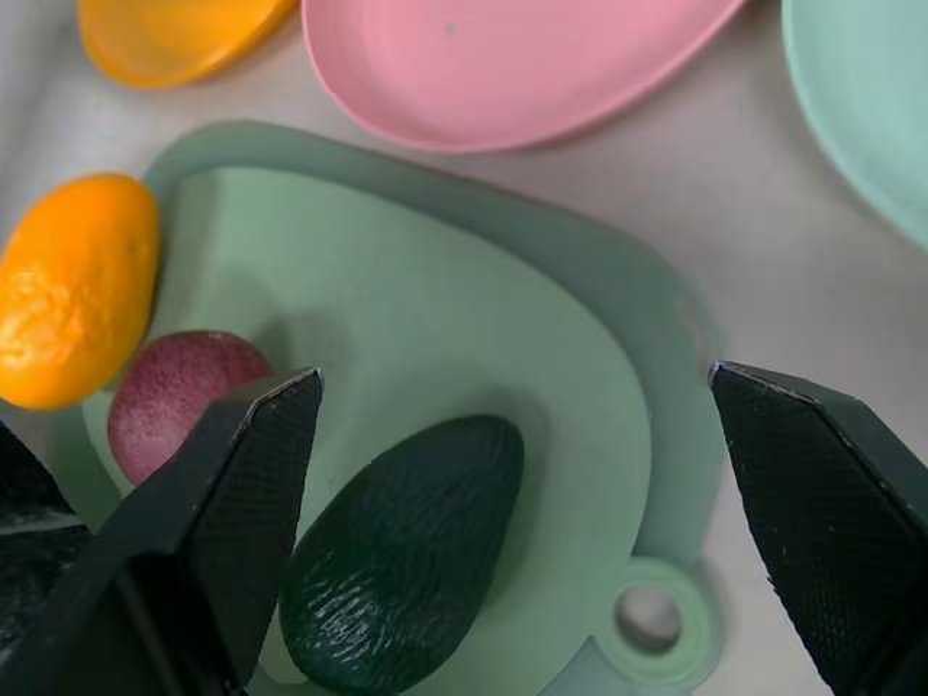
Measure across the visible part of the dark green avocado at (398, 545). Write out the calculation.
Physical span ≈ 5.2 cm
Edge pixels: (325, 509), (486, 589)
Span in pixels = √((486 - 325)² + (589 - 509)²) = 180 px
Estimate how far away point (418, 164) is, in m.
0.233
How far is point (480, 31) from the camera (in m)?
0.230
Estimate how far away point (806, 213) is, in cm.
17.3
